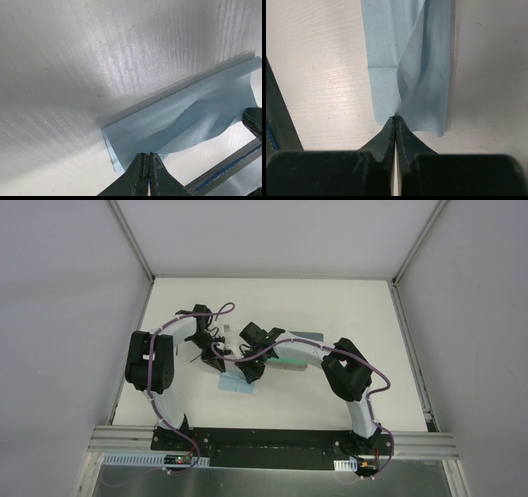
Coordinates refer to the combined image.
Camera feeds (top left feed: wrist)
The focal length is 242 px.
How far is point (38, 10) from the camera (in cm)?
8.9
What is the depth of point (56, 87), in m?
0.116
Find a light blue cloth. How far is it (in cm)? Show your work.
Pixel: (179, 119)
Endpoints: (110, 156), (251, 87)
Span in the image = √((251 - 110)² + (156 - 87)²) = 157 px
Actual span ≈ 13.1 cm
Depth = focal length × actual span / span in the image = 242 × 13.1 / 157 = 20.2 cm
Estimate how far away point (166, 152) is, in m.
0.204
